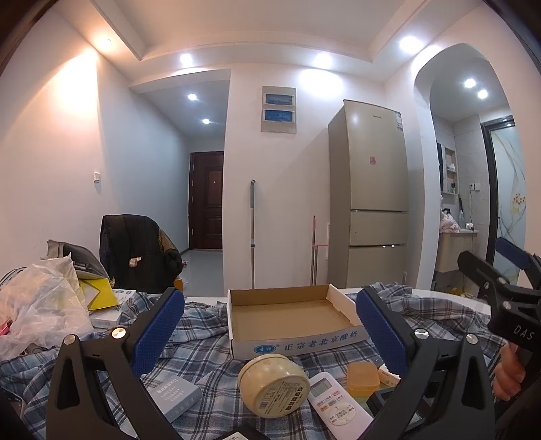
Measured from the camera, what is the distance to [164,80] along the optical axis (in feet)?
5.41

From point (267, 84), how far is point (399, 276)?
2.08 meters

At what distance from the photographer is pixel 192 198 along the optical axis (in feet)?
14.05

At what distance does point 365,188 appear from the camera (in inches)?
51.01

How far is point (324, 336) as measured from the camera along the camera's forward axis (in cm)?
27.3

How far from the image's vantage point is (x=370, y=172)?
1.28 m

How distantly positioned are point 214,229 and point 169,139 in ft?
6.84

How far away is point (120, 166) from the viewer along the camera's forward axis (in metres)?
1.80

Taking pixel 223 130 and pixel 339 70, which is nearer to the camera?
pixel 339 70

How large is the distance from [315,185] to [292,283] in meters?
0.89

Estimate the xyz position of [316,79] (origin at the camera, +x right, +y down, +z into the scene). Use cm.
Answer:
(47.0, -151.6, 167.5)

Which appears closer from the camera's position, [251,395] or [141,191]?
[251,395]

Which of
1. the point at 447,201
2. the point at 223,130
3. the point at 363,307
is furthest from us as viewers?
the point at 223,130

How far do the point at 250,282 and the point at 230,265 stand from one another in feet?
0.75

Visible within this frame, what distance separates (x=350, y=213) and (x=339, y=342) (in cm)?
115.4

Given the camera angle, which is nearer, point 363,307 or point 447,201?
point 363,307

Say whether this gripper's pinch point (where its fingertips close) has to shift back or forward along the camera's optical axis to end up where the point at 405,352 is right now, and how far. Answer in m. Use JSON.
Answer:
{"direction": "back", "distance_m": 0.076}

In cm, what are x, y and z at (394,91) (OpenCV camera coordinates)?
(131.2, -144.7, 155.5)

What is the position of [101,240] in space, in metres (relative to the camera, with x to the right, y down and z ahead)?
(-1.217, 0.088, 1.138)

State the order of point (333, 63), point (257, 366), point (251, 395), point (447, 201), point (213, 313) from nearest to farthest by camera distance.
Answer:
point (251, 395), point (257, 366), point (213, 313), point (333, 63), point (447, 201)

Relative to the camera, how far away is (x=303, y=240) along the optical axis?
1794 millimetres

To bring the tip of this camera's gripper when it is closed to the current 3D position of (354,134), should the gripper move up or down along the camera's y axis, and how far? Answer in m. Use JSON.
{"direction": "up", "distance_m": 0.692}

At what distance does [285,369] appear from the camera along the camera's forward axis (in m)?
0.17

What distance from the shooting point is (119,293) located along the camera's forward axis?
1.280 ft

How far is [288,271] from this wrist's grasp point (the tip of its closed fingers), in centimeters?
171.8

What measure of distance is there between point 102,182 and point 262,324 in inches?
82.47

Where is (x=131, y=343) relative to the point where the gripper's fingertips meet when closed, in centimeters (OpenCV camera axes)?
(-5.2, 0.9, -7.4)
